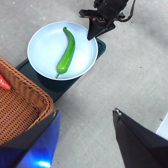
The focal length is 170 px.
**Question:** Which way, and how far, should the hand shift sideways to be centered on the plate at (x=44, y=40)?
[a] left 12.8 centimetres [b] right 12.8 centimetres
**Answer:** [a]

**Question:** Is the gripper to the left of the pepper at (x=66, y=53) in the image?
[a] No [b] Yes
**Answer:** [a]

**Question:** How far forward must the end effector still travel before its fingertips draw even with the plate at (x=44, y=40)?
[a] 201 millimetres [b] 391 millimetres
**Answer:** [b]

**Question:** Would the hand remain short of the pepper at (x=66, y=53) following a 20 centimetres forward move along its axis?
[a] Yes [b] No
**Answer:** [a]

